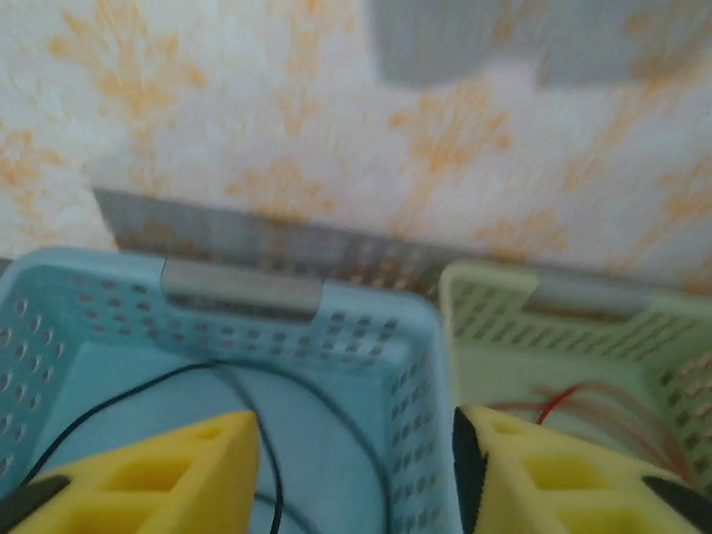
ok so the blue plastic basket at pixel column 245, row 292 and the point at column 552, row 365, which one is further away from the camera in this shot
point at column 552, row 365
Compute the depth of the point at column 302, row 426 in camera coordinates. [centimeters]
26.3
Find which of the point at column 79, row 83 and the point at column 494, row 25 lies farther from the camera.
point at column 79, row 83
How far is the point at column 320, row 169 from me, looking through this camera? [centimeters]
22.2
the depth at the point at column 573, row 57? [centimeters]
17.1
